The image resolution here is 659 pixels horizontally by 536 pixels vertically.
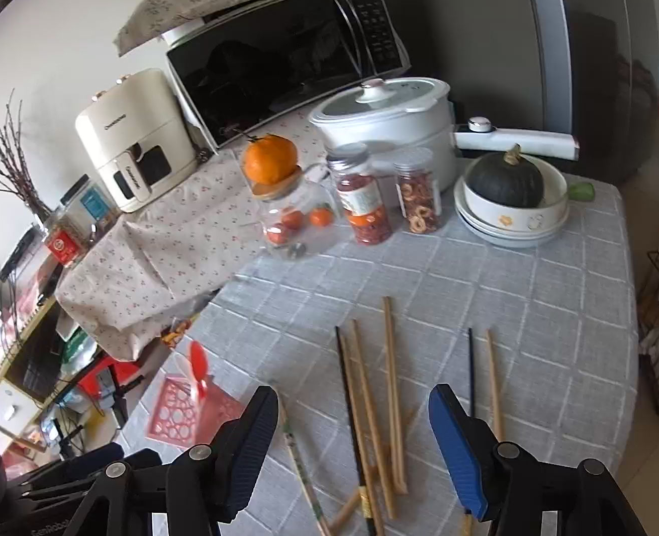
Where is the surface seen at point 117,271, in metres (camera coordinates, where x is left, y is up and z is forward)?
(0.516, 0.012, 0.628)

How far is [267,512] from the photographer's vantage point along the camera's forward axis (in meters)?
0.244

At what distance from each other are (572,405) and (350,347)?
0.259m

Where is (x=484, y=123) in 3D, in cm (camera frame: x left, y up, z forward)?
(-23.2, 23.4, 40.2)

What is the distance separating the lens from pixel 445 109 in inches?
16.07

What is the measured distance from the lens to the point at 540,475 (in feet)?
0.171

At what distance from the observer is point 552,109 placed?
1.503 feet

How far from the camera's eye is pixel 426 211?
0.423 metres

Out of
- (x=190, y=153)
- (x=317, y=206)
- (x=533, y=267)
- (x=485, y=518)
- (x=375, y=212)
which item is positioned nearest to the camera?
(x=485, y=518)

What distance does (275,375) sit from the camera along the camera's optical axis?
361mm

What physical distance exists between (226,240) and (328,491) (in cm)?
59.3

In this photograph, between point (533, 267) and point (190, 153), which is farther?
point (190, 153)

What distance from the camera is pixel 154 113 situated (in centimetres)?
52.5

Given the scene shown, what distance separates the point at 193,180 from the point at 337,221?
0.344 metres

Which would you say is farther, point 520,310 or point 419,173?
point 419,173

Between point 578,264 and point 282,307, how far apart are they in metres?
0.418

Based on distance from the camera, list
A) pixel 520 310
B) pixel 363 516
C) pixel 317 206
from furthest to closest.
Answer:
pixel 317 206, pixel 520 310, pixel 363 516

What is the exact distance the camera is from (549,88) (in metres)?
0.435

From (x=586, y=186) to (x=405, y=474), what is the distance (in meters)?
0.430

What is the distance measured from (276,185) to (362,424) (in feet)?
1.110

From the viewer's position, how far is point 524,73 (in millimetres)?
466

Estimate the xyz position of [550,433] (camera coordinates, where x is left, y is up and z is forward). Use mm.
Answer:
(-207, -148, 203)

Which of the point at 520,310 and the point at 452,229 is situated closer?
the point at 520,310
